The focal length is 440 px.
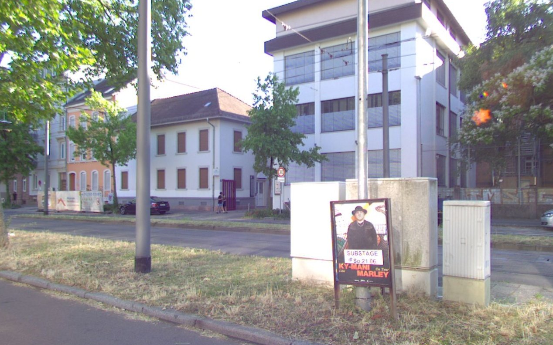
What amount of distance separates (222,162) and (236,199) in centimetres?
358

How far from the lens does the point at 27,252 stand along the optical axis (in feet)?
30.3

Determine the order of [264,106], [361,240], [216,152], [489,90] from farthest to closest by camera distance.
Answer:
1. [216,152]
2. [264,106]
3. [489,90]
4. [361,240]

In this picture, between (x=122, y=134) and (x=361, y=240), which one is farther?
(x=122, y=134)

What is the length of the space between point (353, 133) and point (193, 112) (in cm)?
1700

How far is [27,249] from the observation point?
31.8 ft

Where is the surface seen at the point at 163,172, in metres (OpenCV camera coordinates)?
(-10.67, -0.03, 40.93)

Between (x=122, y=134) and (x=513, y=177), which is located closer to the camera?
(x=122, y=134)

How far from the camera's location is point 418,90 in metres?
28.1

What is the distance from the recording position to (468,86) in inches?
1118

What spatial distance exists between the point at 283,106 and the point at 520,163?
84.7 ft

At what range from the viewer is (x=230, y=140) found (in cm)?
3817

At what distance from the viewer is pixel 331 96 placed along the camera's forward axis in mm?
31085

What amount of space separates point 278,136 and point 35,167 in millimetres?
36533

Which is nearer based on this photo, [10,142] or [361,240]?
[361,240]

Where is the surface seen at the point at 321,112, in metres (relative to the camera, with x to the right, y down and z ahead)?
(3.25, -4.23, 31.72)

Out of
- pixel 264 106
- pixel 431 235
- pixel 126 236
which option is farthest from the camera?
pixel 264 106

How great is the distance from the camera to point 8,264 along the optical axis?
827cm

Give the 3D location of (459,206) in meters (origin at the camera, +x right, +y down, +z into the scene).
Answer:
(2.12, 0.39, 5.06)

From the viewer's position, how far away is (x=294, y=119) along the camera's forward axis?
29.3 m

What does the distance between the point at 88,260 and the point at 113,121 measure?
31.4 meters

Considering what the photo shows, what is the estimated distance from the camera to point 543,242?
1212cm

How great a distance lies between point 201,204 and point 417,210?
111 feet
